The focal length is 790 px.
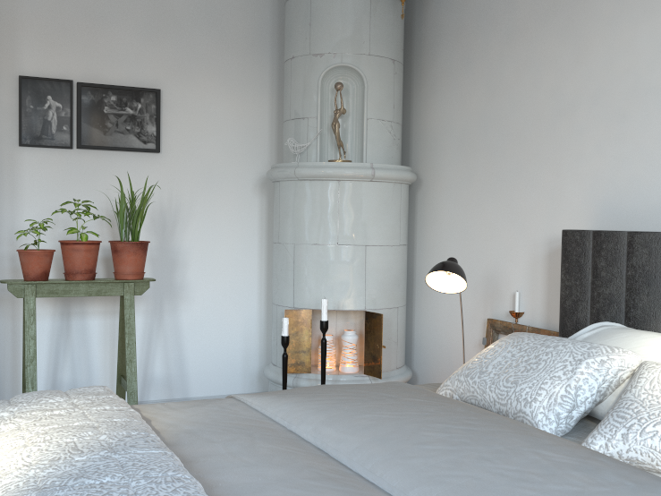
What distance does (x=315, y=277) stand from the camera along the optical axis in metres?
3.86

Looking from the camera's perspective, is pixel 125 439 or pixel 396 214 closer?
pixel 125 439

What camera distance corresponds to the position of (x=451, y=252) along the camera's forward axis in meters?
3.97

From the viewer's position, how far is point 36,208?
3981 millimetres

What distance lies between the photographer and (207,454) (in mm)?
1690

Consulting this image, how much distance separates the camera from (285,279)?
3966 millimetres

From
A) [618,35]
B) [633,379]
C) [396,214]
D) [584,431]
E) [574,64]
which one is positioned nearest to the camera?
[633,379]

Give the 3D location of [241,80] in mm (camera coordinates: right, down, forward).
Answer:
(-490, -919, 4378)

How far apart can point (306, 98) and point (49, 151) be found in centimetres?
131

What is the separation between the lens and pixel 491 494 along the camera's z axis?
1369 millimetres

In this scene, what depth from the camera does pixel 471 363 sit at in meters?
2.31

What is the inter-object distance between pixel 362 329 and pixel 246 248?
2.74ft

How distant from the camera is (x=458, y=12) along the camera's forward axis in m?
3.92

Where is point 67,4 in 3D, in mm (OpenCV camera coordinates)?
(-1311, -1215, 4006)

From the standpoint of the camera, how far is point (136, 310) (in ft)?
13.8

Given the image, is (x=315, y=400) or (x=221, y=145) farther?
(x=221, y=145)

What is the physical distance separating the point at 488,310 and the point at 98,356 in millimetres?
2009

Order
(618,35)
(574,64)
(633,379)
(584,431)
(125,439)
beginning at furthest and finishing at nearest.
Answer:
1. (574,64)
2. (618,35)
3. (584,431)
4. (633,379)
5. (125,439)

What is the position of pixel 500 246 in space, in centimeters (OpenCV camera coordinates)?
(77, -1, 359)

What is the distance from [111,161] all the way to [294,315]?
1.25 m

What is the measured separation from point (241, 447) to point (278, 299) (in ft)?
7.48

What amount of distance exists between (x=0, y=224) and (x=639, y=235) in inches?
116
